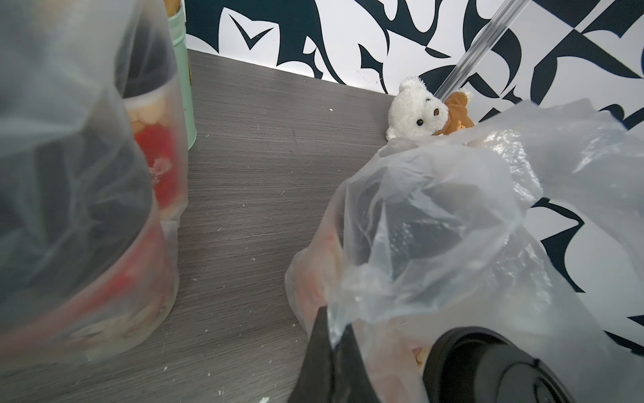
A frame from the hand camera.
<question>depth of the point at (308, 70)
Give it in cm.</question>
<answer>From where the picture was taken, the point at (308, 70) is about 56.7 cm away.</answer>
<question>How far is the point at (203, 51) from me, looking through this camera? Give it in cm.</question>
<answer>From where the picture was taken, the point at (203, 51) is about 46.6 cm away.</answer>
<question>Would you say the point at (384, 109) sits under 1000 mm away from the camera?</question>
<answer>yes</answer>
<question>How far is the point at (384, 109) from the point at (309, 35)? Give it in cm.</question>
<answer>Taking depth into account, the point at (384, 109) and the point at (309, 35) are 25.2 cm apart.</answer>
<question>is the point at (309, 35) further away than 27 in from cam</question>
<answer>no</answer>
